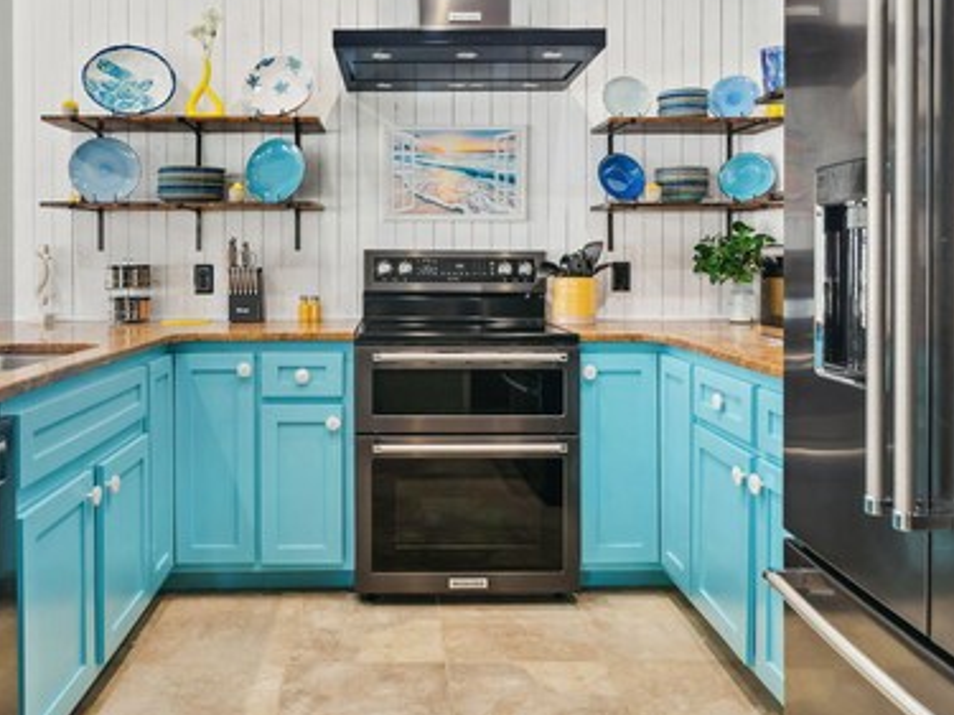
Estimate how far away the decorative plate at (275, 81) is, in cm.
319.7
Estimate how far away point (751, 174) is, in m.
3.195
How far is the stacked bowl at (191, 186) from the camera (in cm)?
310.9
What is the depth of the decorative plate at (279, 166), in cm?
321.7
